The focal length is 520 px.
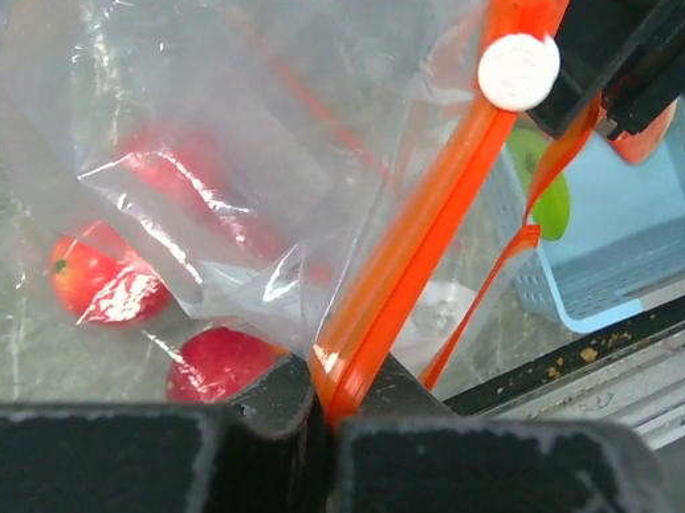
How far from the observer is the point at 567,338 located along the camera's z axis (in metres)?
0.451

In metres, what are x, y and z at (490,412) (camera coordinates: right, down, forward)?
(0.128, 0.135, 0.442)

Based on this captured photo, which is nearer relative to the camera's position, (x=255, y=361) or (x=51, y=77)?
(x=51, y=77)

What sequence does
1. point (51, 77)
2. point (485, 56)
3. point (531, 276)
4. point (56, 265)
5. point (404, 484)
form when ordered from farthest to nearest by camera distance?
1. point (531, 276)
2. point (56, 265)
3. point (51, 77)
4. point (485, 56)
5. point (404, 484)

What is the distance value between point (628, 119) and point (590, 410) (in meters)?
0.334

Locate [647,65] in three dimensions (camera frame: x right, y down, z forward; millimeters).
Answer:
(114, -72, 186)

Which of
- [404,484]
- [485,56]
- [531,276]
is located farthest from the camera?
[531,276]

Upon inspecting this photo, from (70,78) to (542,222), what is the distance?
13.40 inches

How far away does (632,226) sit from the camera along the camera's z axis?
0.459 meters

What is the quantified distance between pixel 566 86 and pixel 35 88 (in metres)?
0.206

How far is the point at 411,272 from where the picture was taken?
63 millimetres

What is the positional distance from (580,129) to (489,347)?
27.1 centimetres

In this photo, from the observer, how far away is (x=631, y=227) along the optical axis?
0.459m

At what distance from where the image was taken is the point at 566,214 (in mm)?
409

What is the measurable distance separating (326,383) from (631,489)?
58 millimetres

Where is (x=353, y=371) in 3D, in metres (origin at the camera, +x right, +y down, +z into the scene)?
(0.002, 0.019, 0.084)

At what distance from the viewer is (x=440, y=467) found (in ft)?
0.108

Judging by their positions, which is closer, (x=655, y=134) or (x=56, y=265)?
(x=56, y=265)

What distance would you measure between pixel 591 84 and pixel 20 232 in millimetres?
406

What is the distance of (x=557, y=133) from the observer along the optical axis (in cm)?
20.7

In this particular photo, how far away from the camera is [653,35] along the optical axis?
6.48 inches

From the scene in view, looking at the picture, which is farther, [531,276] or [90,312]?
[531,276]

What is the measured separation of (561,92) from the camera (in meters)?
0.203
